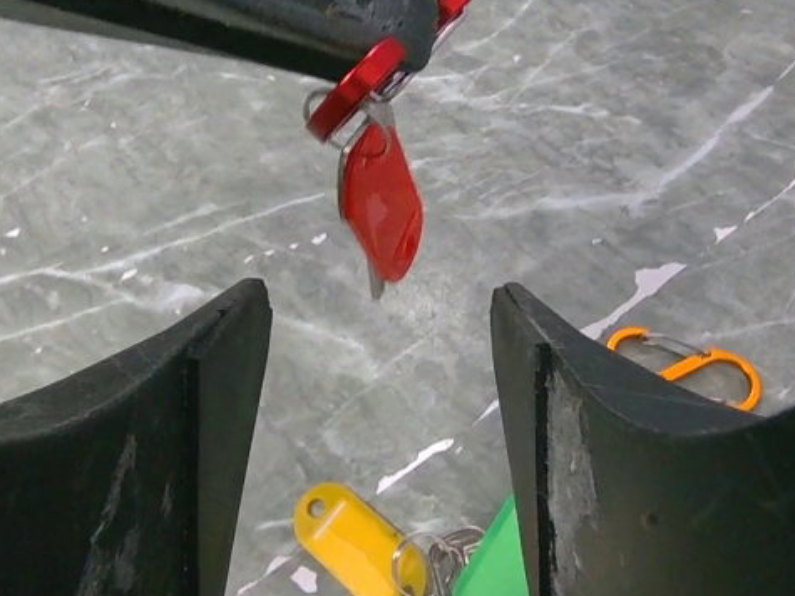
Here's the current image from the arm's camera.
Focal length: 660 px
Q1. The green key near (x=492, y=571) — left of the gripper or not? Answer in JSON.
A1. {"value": false}

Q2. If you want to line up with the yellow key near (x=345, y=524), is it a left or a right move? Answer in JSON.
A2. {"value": "left"}

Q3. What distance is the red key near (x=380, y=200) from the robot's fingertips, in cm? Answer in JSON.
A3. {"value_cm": 3.6}

